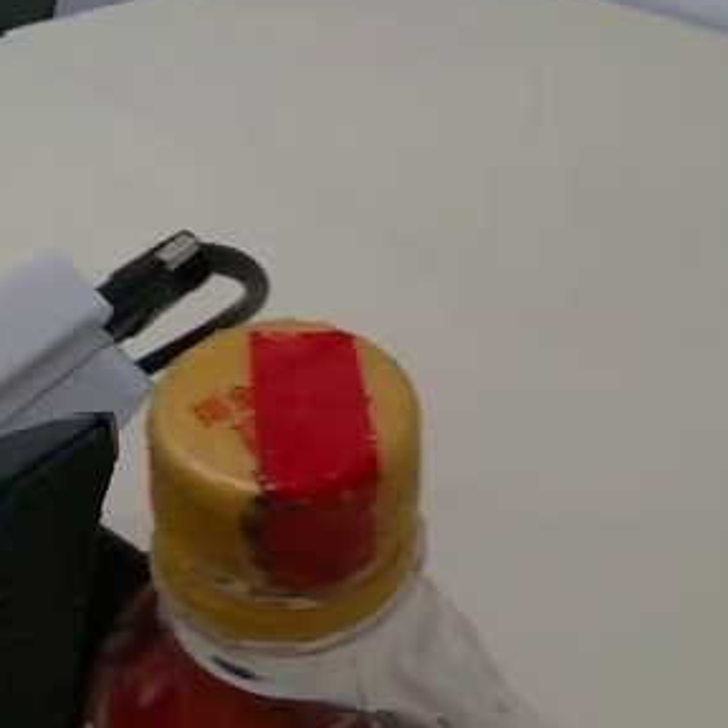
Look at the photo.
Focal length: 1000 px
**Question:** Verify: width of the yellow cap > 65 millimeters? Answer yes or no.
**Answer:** no

